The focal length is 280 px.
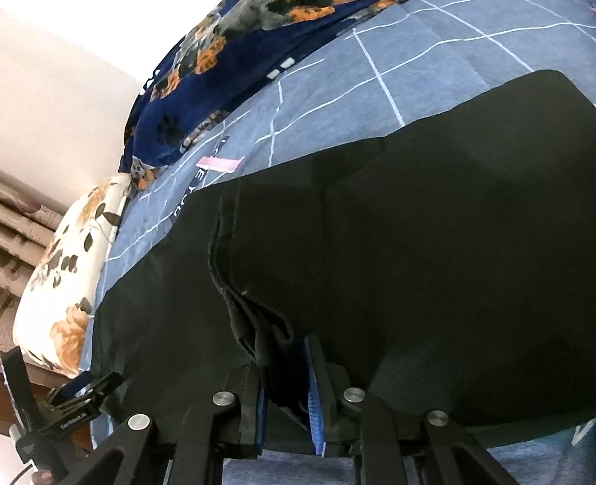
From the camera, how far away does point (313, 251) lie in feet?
0.482

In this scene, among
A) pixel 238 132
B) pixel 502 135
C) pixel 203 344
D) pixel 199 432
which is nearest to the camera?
pixel 199 432

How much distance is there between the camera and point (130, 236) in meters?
0.498

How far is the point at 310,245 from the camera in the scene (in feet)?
0.485

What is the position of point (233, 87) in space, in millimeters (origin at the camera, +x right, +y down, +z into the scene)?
(-97, -247, 380)

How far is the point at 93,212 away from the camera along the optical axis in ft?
2.056

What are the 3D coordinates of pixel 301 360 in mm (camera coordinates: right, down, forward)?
(2, 47, 104)

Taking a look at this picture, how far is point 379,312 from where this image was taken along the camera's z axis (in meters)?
0.120

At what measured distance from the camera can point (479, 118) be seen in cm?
12.4

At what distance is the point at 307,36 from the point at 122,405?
1.732 feet

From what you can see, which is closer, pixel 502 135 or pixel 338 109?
pixel 502 135

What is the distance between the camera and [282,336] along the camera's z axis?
10.8 centimetres

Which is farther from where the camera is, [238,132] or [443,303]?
[238,132]

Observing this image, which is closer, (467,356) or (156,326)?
(467,356)

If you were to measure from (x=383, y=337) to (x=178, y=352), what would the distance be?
0.168 meters

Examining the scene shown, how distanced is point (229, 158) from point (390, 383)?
30.0cm

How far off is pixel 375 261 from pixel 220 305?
0.385ft

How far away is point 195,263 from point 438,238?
195mm

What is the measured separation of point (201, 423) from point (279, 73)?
17.15 inches

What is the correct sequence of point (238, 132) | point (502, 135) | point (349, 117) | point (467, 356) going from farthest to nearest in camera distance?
1. point (238, 132)
2. point (349, 117)
3. point (502, 135)
4. point (467, 356)

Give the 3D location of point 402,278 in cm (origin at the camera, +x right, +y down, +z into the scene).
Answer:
(4.8, 1.6, 12.1)

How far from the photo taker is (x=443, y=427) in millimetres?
58

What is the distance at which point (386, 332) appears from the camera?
4.51 inches
